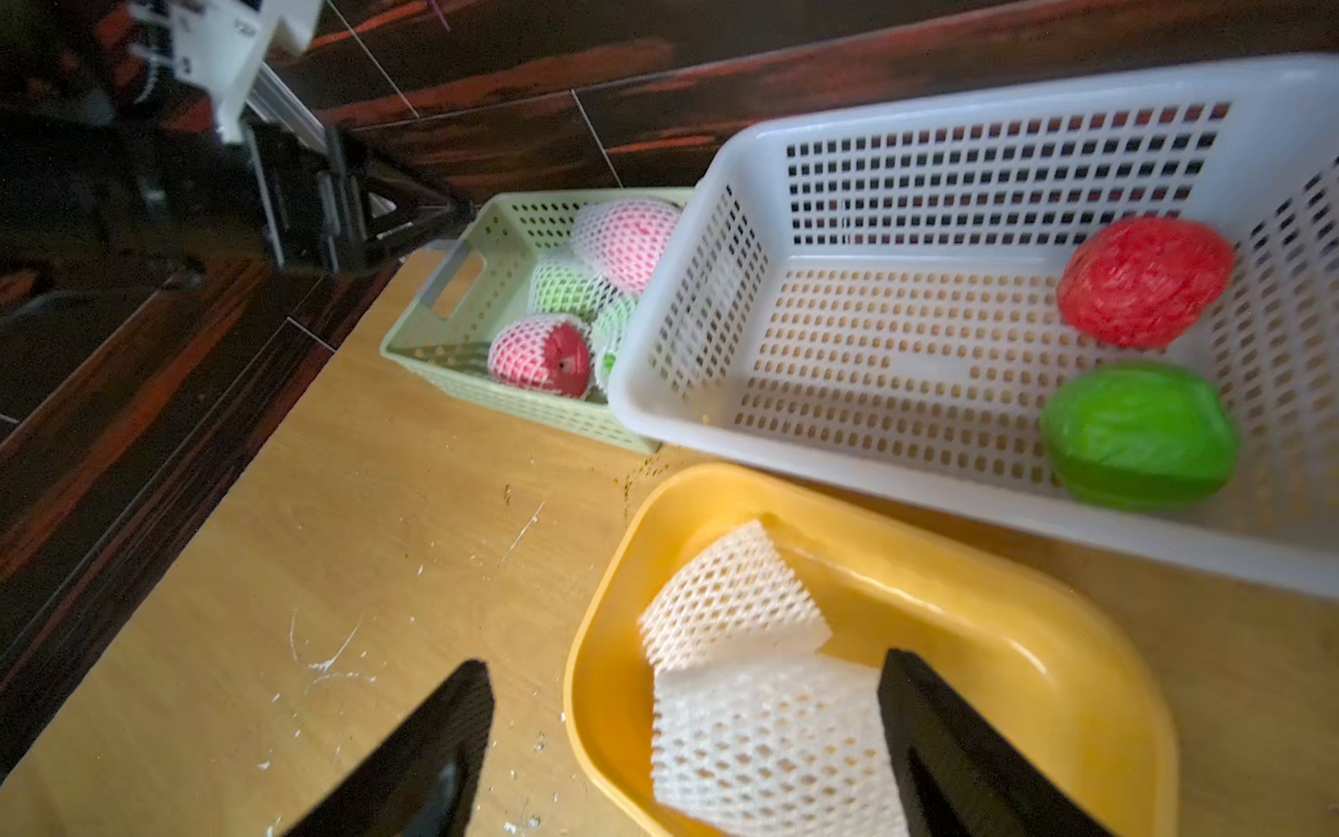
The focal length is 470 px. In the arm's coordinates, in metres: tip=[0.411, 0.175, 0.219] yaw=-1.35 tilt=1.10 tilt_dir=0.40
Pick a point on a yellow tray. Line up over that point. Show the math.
Yellow tray: at (1013, 631)
Going straight down, the gripper lands at: (785, 727)
Offset right in the image ≈ 0.113 m
Offset up in the image ≈ 0.041 m
Image right, in the arm's axes = (cos(yaw), sin(yaw)) = (cos(-1.35), sin(-1.35)) = (0.219, -0.976)
Image up, in the arm's axes = (-sin(yaw), cos(yaw)) = (0.976, 0.219)
Move = offset right × image right + offset up × image up = 0.113 × (0.219, -0.976) + 0.041 × (0.976, 0.219) = (0.065, -0.101) m
New position = tip + move = (0.411, 0.175) + (0.065, -0.101) = (0.476, 0.074) m
Length of the move = √(0.065² + (-0.101)²) = 0.120 m
Lined up to begin with (within 0.02 m)? 0.120 ≥ 0.02, so no
